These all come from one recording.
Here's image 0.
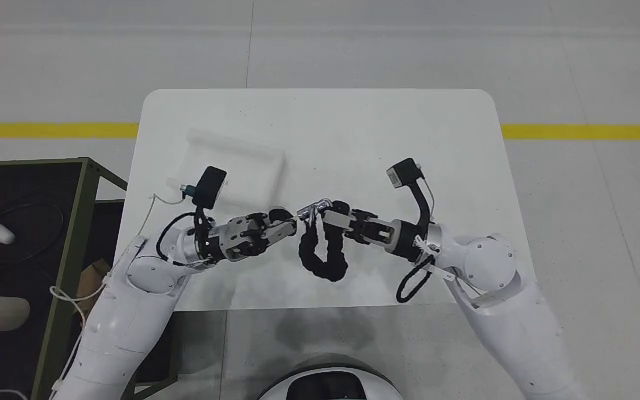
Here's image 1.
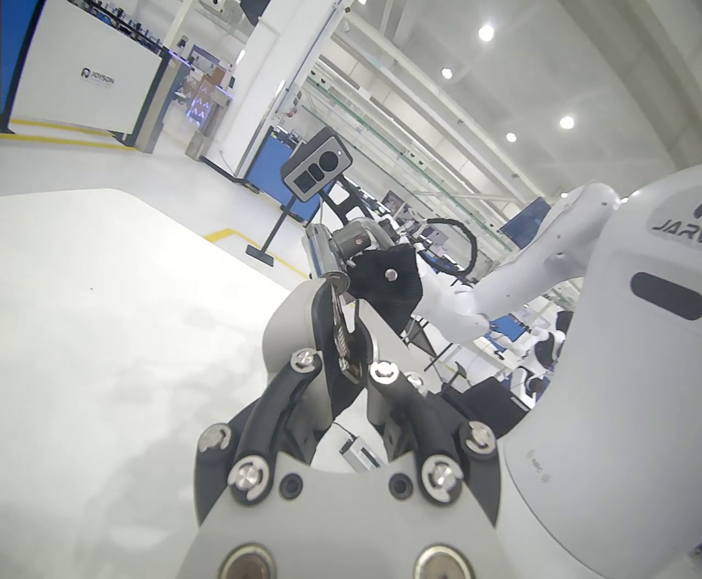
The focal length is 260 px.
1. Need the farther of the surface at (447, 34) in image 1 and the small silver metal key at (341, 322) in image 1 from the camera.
The surface at (447, 34) in image 1.
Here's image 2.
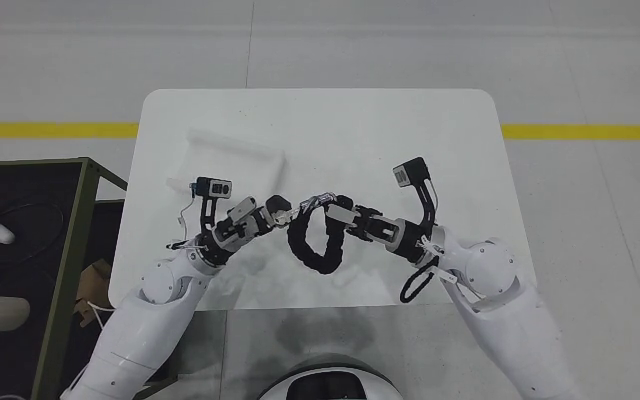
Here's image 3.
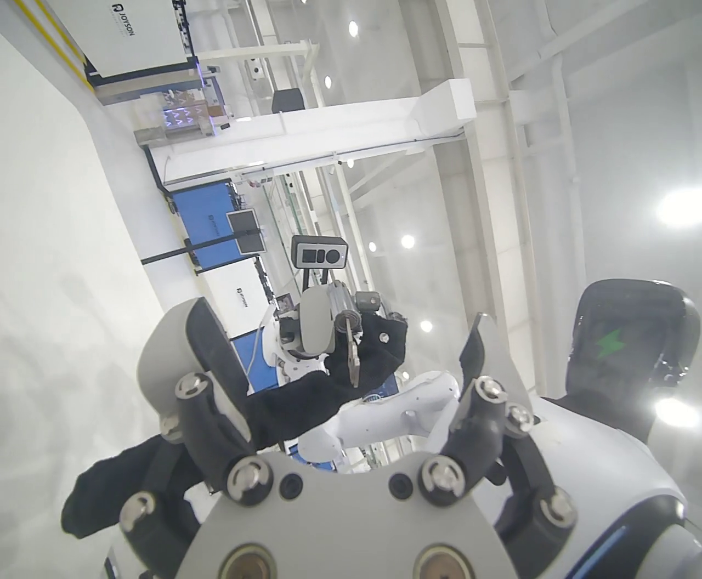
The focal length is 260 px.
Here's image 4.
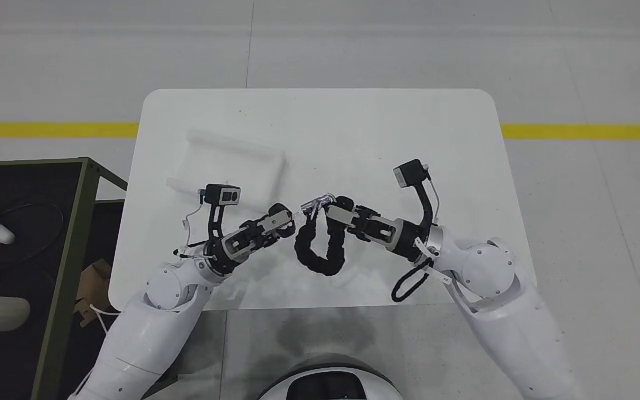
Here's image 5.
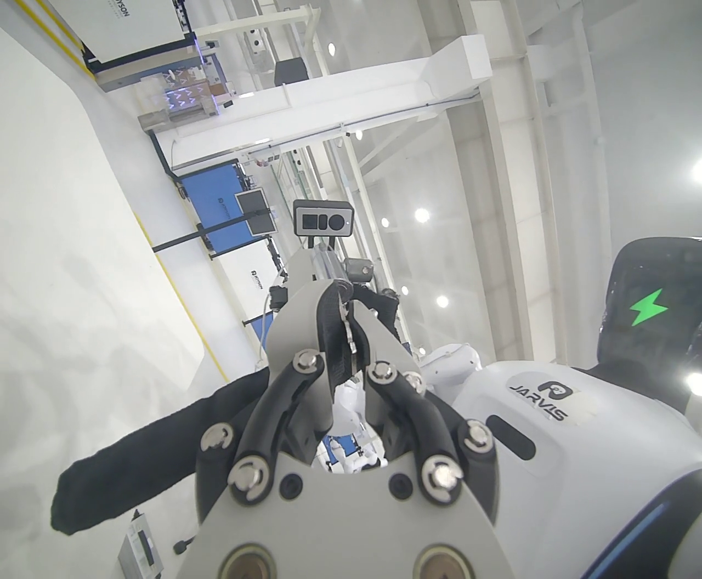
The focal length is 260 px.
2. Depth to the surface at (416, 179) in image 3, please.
4.94 m.
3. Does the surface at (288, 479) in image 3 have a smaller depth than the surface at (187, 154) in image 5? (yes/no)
Yes.
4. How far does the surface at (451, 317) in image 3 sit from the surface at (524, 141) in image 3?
3.29 m.
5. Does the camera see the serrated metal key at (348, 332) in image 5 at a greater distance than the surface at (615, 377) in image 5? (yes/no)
No.
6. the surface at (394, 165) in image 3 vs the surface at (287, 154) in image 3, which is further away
The surface at (394, 165) in image 3.
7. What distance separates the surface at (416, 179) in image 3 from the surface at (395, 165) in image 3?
0.57 m.
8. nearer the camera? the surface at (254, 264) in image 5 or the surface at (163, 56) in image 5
The surface at (163, 56) in image 5.
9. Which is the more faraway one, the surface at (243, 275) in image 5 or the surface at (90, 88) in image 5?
The surface at (243, 275) in image 5.
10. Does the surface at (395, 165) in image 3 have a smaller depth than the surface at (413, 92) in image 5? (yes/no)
No.
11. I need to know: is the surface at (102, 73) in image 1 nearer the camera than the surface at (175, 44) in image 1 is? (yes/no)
Yes.
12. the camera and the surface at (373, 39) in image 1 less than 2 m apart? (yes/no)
No.
